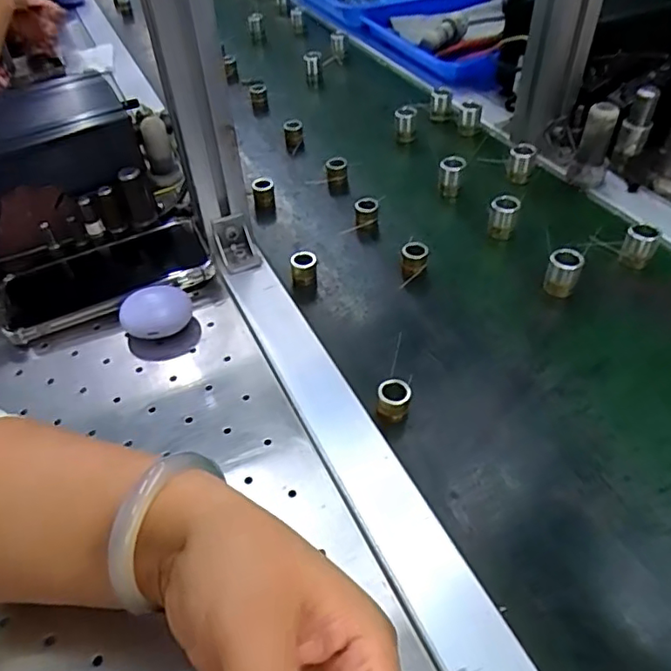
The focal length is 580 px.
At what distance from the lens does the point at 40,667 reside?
27.6cm

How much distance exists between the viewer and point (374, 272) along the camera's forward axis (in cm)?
48.2

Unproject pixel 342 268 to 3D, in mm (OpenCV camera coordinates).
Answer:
(6, -55, 484)

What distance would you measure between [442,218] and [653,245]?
0.581ft

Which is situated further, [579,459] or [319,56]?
[319,56]

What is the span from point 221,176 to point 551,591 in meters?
0.36

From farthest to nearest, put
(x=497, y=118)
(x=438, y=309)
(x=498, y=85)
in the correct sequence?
(x=498, y=85)
(x=497, y=118)
(x=438, y=309)

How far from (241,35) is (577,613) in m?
0.80

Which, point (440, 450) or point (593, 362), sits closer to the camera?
point (440, 450)

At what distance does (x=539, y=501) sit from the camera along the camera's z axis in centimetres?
33.6

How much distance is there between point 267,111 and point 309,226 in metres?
0.23

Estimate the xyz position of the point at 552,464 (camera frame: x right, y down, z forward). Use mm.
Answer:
(130, 78, 353)

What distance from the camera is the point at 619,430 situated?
1.215 ft

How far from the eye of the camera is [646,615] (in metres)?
0.29

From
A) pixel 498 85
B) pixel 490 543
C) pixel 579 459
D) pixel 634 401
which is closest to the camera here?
pixel 490 543

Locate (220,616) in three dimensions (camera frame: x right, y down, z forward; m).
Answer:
(-0.038, 0.092, 0.189)

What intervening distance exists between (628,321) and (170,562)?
14.75 inches

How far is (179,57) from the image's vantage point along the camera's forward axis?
0.40m

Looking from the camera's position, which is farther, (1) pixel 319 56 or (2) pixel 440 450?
(1) pixel 319 56

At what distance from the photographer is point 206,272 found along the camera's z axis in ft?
1.53

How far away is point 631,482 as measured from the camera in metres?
0.34

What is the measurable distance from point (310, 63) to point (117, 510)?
0.62 meters

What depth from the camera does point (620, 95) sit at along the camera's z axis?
554mm
